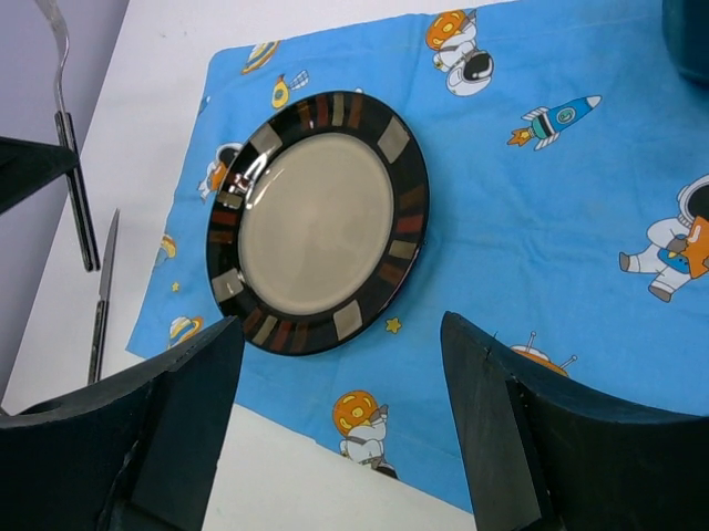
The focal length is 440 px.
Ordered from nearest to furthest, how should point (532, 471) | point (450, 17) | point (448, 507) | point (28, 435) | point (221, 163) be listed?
point (28, 435), point (532, 471), point (448, 507), point (450, 17), point (221, 163)

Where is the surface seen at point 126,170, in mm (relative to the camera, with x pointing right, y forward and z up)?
(-302, 570, 128)

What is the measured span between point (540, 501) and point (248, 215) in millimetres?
378

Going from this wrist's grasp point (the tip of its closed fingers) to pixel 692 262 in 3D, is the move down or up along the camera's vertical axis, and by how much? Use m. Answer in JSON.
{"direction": "up", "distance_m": 0.022}

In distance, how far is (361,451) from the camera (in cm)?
31.6

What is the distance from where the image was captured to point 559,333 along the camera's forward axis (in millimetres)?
264

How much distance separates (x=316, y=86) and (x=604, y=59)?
0.24m

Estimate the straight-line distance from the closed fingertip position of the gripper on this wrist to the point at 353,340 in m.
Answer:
0.19

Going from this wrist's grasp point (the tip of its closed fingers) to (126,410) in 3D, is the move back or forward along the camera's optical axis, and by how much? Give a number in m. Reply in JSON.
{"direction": "back", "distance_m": 0.074}

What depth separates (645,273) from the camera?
24.7 cm

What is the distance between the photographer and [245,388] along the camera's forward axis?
0.39m

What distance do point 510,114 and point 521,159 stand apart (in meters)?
0.04

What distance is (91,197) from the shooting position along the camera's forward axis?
606 mm

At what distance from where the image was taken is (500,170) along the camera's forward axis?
305mm

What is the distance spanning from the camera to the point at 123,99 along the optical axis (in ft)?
2.02

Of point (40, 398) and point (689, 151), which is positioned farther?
point (40, 398)

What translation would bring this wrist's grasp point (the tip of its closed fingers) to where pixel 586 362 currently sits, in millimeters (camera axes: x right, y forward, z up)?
(139, 104, -35)

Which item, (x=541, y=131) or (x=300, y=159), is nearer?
(x=541, y=131)

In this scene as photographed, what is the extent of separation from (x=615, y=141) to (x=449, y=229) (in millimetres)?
117

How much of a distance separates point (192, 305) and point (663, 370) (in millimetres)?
395

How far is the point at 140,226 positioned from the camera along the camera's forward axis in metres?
0.53

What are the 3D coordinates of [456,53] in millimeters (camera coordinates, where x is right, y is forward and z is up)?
(79, 343, 170)

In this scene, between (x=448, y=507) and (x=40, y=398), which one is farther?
(x=40, y=398)

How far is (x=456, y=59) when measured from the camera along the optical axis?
34.2 centimetres

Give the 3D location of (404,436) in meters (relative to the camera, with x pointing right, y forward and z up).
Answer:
(0.033, 0.302, -0.116)

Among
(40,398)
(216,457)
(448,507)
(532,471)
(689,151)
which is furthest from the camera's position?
(40,398)

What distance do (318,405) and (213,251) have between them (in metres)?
0.17
